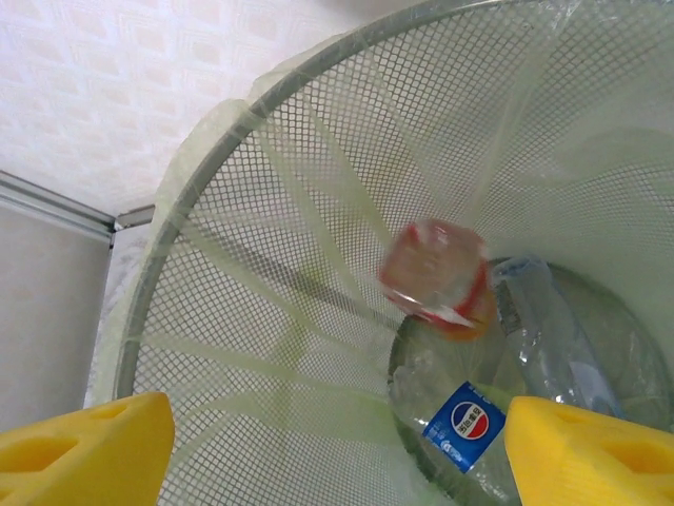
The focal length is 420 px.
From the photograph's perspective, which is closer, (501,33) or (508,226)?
(501,33)

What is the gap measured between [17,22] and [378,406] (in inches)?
17.49

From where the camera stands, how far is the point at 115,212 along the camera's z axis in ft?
2.370

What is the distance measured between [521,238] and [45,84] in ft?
1.555

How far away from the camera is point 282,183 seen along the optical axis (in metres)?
0.207

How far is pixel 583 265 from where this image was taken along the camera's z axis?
0.306 meters

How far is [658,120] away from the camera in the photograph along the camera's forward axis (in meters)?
0.138

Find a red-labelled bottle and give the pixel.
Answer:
(437,276)

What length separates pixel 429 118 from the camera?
0.640 feet

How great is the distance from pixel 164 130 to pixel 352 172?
14.04 inches

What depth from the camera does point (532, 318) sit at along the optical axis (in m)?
0.337

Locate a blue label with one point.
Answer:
(464, 424)

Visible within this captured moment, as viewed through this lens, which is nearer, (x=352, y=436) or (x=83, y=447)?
(x=83, y=447)

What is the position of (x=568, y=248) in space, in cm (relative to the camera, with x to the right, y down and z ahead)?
(16.3, -0.6, 29.1)

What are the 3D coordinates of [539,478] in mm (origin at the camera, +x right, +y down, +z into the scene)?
(39, 43, 79)

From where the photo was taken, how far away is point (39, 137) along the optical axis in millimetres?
508

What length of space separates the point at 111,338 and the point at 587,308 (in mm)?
341

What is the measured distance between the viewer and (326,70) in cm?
17.3

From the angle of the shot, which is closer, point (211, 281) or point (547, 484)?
point (547, 484)
